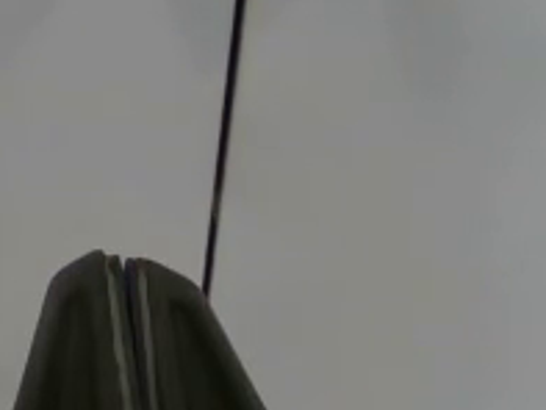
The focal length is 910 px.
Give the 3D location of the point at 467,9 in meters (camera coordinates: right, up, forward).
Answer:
(0.073, 0.075, 0.398)

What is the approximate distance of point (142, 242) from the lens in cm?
46.4

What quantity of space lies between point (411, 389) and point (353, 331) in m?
0.076

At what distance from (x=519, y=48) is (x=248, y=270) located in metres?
0.166

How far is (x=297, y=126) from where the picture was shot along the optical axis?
42.8 centimetres

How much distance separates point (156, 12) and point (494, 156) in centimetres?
17.6

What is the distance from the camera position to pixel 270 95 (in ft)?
1.355

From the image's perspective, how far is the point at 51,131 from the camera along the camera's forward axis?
408mm

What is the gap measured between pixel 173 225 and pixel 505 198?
0.159 metres

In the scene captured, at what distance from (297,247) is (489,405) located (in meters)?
0.205

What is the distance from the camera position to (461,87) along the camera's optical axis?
42.5cm

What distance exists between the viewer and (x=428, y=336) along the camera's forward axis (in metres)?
0.550

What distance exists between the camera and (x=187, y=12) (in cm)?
37.7

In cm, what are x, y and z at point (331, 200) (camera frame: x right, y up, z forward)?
(2.7, 0.1, 46.3)

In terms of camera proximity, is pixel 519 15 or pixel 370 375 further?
pixel 370 375

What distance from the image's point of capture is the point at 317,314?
52.6cm

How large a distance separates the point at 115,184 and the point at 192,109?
0.055 metres

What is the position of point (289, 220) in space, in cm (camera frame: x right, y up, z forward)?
(0.7, -0.9, 46.9)

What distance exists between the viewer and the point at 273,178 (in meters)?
0.448
